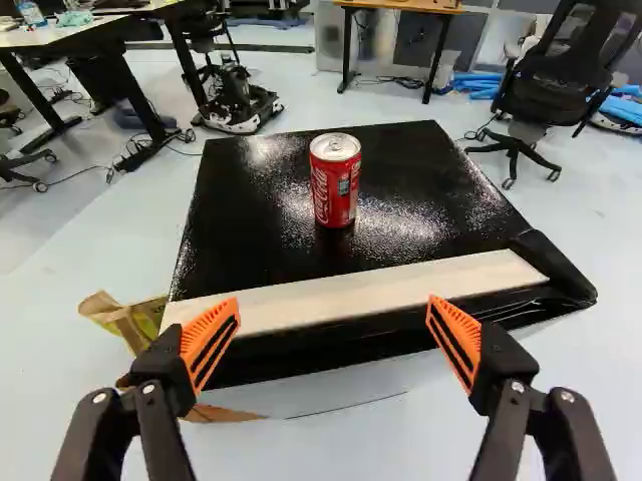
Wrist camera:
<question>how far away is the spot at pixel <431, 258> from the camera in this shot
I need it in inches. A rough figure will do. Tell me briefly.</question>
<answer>The spot at pixel <431, 258> has a depth from the camera of 12 in.</answer>
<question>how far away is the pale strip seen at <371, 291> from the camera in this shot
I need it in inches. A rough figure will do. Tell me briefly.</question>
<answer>The pale strip seen at <371, 291> has a depth from the camera of 11 in.</answer>
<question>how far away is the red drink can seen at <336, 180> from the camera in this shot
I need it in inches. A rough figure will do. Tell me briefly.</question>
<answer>The red drink can seen at <336, 180> has a depth from the camera of 10 in.</answer>
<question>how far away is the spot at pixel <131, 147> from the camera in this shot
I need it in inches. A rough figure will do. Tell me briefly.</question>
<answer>The spot at pixel <131, 147> has a depth from the camera of 73 in.</answer>
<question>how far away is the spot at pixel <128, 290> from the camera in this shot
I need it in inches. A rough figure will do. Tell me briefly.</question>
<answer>The spot at pixel <128, 290> has a depth from the camera of 45 in.</answer>
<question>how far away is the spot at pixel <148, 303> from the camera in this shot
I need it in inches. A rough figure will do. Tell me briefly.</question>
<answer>The spot at pixel <148, 303> has a depth from the camera of 31 in.</answer>
